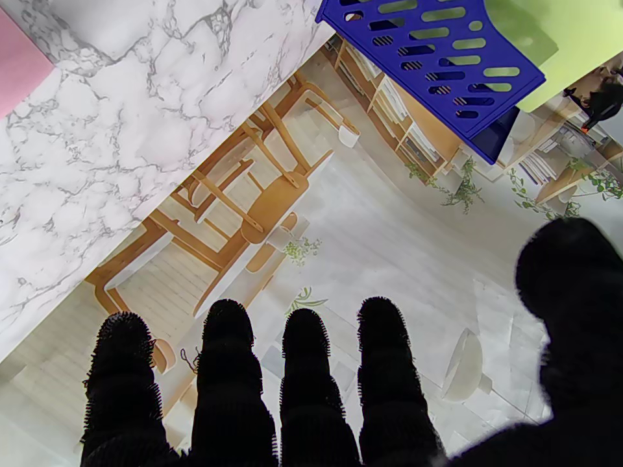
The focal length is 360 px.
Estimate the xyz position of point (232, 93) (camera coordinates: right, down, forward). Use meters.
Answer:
(-0.090, -0.161, 0.407)

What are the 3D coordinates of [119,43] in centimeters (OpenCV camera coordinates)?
(-11.5, -11.4, 21.2)

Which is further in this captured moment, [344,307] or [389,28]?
[344,307]

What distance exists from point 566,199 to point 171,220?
101.0cm

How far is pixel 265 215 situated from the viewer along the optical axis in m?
0.65

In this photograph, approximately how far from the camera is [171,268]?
56.2 centimetres

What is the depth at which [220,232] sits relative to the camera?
61.2cm

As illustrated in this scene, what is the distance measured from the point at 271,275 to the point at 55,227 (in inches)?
14.56

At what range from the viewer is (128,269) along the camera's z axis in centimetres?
53.1

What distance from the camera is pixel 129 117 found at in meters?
0.27

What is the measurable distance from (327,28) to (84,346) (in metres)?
0.57

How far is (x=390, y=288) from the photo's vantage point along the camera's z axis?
2.239 feet

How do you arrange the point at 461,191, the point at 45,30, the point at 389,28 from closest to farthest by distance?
the point at 45,30
the point at 389,28
the point at 461,191

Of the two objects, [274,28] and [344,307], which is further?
[344,307]

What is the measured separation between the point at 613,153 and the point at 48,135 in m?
1.40

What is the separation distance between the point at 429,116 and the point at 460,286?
0.44m

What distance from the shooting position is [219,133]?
0.47m

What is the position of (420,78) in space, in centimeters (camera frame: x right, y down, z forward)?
(13.9, -19.7, 45.1)

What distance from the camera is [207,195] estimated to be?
609mm

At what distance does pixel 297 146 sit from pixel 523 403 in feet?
2.14

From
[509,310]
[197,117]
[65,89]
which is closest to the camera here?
[65,89]

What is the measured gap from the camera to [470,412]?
618 millimetres

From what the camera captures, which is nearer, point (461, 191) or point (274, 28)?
point (274, 28)
